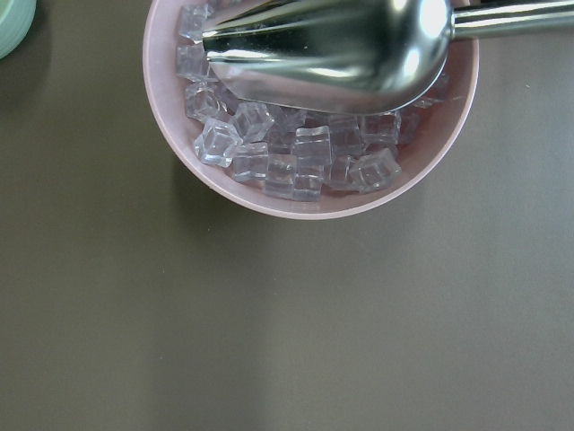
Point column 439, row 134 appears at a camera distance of 25.8 centimeters.
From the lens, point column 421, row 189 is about 33.7 centimeters away.
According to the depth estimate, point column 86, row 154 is 34.1 centimeters from the camera.
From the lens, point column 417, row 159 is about 26.4 centimeters away.
